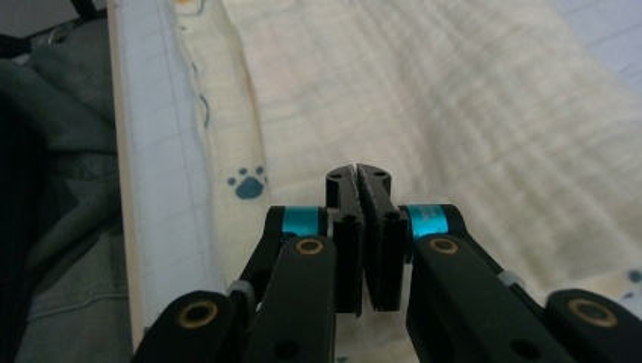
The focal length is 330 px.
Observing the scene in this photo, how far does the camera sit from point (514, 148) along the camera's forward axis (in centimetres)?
11.9

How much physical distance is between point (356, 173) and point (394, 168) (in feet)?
0.08

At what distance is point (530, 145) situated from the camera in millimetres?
119

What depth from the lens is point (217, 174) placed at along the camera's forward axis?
0.445 ft

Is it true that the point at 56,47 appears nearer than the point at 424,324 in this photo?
No

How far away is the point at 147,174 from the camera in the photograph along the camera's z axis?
0.14 metres

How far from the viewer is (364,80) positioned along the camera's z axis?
0.476 ft

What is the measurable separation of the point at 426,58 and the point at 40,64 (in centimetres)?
35.9

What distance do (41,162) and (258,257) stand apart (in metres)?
0.29

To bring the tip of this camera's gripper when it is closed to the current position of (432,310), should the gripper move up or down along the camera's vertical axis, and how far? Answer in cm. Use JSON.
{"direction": "down", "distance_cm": 1.9}

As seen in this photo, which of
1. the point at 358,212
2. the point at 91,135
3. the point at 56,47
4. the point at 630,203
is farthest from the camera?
the point at 56,47

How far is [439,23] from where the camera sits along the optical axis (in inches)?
6.01

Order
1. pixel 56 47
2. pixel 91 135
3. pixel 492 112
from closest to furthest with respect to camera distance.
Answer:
pixel 492 112 < pixel 91 135 < pixel 56 47

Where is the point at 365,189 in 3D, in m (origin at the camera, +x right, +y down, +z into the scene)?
(0.012, 0.002, 0.091)

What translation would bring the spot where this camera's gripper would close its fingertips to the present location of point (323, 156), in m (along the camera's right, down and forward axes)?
(-0.008, -0.016, 0.019)

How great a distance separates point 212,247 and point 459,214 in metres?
0.09

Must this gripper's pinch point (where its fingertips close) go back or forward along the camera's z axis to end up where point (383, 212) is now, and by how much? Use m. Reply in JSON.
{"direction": "back", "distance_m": 0.033}

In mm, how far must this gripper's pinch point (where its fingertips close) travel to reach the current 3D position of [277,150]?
40

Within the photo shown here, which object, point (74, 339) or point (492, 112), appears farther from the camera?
point (74, 339)

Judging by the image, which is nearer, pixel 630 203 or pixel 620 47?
pixel 630 203

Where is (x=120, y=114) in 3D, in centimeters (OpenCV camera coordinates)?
(-9.9, -3.3, 16.2)

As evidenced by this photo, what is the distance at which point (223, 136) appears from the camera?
0.473ft

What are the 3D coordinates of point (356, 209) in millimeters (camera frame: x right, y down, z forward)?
(9, 7, 81)

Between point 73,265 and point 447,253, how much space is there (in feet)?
0.82

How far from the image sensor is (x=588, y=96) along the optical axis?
0.12 m

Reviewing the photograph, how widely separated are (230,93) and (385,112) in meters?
0.07

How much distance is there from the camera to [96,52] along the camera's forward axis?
0.31m
